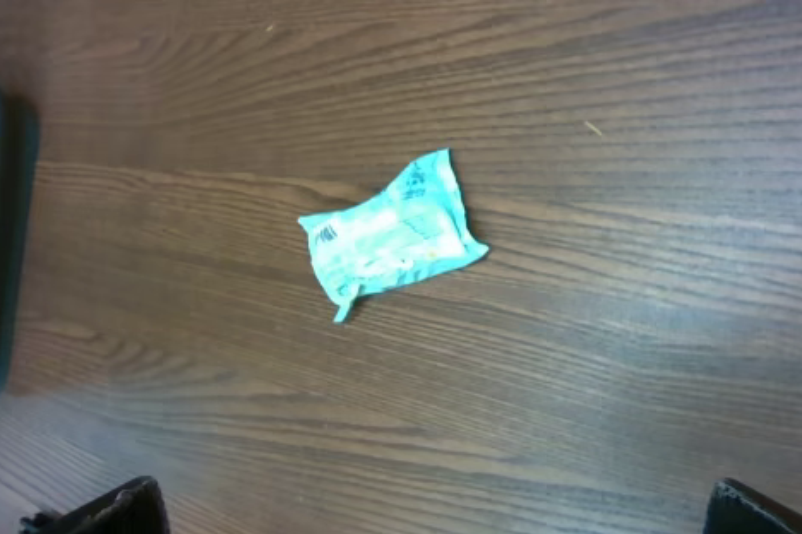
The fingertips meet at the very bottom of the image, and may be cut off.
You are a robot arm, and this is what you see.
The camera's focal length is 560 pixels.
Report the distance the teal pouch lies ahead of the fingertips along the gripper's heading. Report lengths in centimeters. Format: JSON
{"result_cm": 27.1}

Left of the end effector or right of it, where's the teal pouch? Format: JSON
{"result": "left"}

